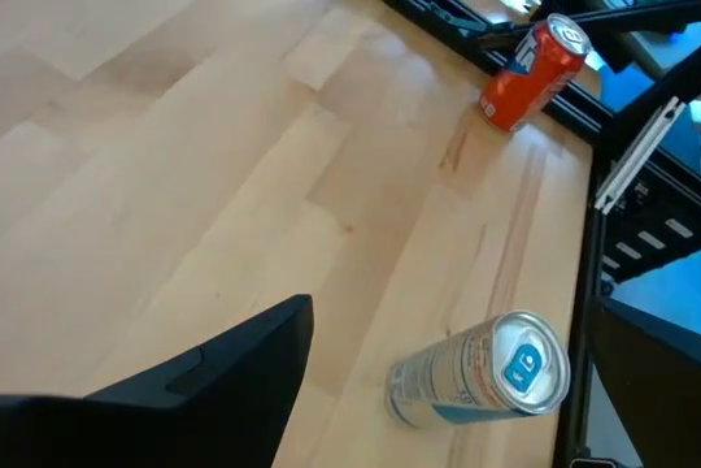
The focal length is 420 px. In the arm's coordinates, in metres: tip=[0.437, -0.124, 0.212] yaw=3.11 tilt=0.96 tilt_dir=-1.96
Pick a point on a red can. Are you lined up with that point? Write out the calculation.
Red can: pixel (553, 50)
Going straight down, the gripper lands at: (280, 413)
Offset right in the image: about 0.185 m
Offset up in the image: about 0.321 m
Image right, in the arm's axes = (cos(yaw), sin(yaw)) = (cos(3.11), sin(3.11)) = (-1.000, 0.032)
Image up, in the arm's axes = (-sin(yaw), cos(yaw)) = (-0.032, -1.000)
Move = offset right * image right + offset up * image up = 0.185 * (-1.000, 0.032) + 0.321 * (-0.032, -1.000) = (-0.195, -0.315) m
New position = tip + move = (0.437, -0.124) + (-0.195, -0.315) = (0.242, -0.439) m
Distance to move = sqrt((-0.195)^2 + (-0.315)^2) = 0.370 m
Lined up (within 0.02 m)? 0.370 >= 0.02, so no
